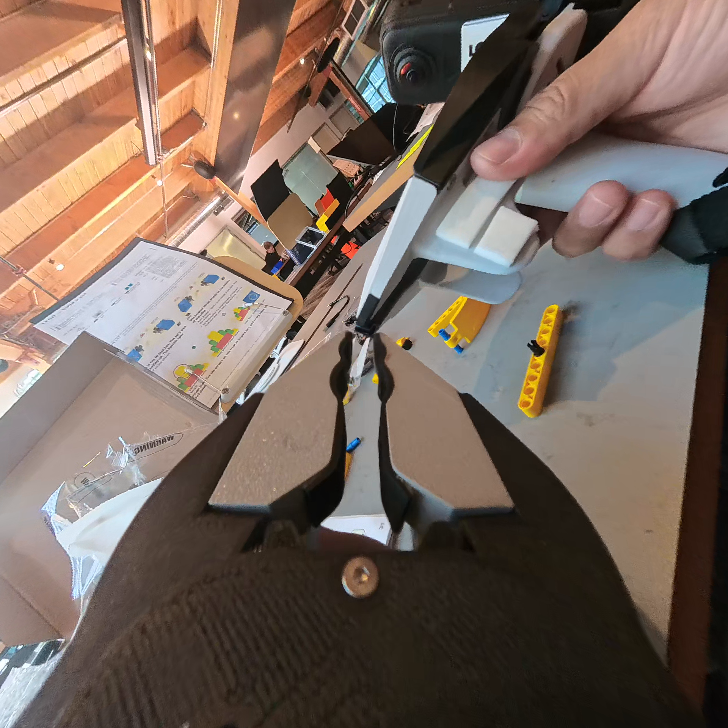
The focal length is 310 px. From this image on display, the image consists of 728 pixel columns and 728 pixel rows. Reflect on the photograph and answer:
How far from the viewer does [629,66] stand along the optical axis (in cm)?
10.5

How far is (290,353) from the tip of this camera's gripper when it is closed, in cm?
57.9

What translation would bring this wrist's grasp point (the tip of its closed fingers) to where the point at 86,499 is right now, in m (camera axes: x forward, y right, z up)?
(0.237, -0.353, -0.187)

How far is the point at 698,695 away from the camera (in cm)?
7.7

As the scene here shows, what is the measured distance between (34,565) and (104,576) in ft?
1.867

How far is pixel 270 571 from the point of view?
0.050 meters

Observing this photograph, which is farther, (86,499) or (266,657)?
(86,499)

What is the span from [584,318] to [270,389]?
170mm

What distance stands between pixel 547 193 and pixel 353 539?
204mm

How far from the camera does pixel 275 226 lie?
1.986 meters

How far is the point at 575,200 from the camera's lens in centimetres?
13.4

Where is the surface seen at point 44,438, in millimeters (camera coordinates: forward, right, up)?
(456, -477, -112)

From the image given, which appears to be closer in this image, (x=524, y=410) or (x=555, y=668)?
(x=555, y=668)

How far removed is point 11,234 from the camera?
386.8 cm

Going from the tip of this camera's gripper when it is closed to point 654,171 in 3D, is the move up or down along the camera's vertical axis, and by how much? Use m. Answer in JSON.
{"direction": "up", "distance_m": 0.061}

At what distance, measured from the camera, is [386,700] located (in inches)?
1.52

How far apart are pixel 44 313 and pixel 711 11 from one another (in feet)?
3.075

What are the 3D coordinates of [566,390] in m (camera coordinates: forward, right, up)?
(0.149, 0.099, -0.013)

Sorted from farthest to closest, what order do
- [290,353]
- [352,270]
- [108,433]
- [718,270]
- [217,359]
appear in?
[352,270]
[290,353]
[217,359]
[108,433]
[718,270]

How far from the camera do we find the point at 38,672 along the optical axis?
1.017ft

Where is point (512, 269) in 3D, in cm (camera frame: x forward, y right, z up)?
(12.3, 6.0, 3.8)

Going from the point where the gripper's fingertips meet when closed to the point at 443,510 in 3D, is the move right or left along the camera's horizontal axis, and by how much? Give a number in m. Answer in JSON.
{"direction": "right", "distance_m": 0.017}

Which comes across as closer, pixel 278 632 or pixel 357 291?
pixel 278 632

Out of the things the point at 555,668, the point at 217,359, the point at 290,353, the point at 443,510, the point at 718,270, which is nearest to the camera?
the point at 555,668

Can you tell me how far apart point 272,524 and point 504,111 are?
0.538 feet

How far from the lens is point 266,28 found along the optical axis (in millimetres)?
3745

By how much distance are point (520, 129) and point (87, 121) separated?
5.551m
